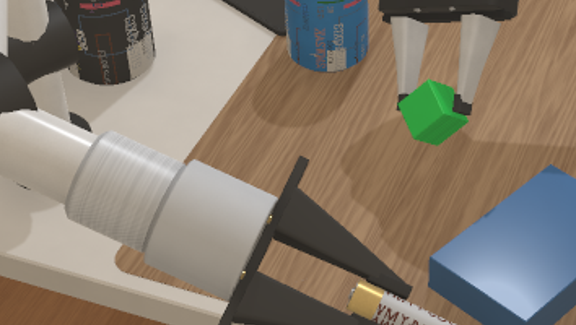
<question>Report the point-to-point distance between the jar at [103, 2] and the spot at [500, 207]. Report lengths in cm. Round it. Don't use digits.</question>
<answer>thirty-eight centimetres</answer>
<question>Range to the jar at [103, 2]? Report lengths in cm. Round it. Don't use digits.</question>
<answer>one hundred thirteen centimetres</answer>
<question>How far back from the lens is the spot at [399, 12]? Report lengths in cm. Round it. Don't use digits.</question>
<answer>one hundred five centimetres</answer>
